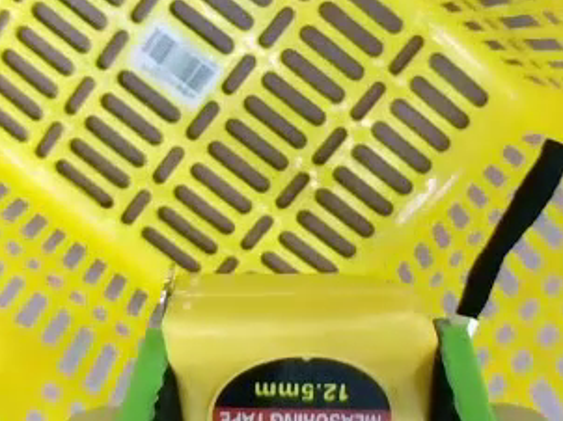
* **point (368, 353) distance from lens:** 12.8 cm
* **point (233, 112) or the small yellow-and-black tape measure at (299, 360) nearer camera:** the small yellow-and-black tape measure at (299, 360)
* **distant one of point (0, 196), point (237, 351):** point (0, 196)
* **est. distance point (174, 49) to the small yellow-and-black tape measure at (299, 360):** 20.6 cm
